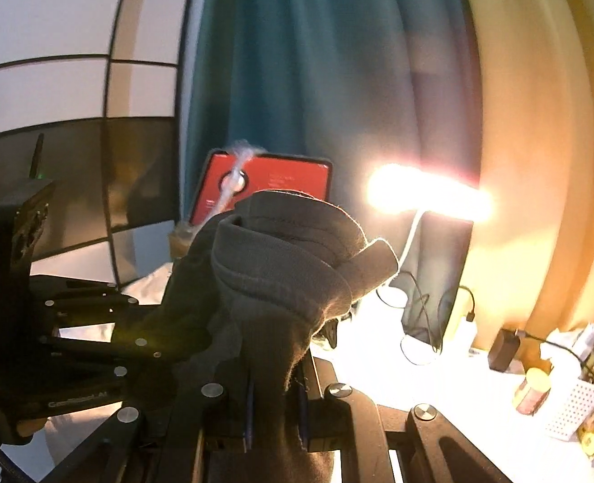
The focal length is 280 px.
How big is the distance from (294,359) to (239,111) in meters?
0.65

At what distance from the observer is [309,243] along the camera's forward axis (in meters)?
0.12

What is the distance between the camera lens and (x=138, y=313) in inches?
6.15

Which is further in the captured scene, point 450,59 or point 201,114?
point 201,114

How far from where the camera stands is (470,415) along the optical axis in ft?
0.97

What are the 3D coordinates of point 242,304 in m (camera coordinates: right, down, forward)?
(-0.021, 0.024, 0.104)

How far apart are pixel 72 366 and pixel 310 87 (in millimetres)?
533

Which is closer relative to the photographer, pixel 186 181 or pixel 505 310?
pixel 505 310

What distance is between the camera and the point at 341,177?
496 millimetres

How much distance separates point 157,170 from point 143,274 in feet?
0.77

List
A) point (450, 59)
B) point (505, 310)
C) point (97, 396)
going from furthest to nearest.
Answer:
point (505, 310) > point (450, 59) > point (97, 396)

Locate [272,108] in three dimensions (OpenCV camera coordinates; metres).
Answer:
(-0.050, -0.296, 0.570)

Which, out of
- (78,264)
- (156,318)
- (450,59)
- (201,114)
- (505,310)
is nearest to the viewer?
(156,318)

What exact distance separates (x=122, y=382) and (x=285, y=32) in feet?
2.07

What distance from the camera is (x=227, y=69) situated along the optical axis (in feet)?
1.88

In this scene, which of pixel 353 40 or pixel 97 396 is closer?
pixel 97 396

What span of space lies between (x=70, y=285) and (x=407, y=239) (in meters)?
0.44

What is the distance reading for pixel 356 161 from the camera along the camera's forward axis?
46.5 cm

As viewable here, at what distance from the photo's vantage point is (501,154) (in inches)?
12.33

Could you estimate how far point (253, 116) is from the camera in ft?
2.00

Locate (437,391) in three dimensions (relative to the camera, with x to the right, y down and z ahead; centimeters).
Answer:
(22.5, 22.7, 35.0)

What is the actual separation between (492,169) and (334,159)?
0.914ft

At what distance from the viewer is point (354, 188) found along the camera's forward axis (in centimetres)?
48.6
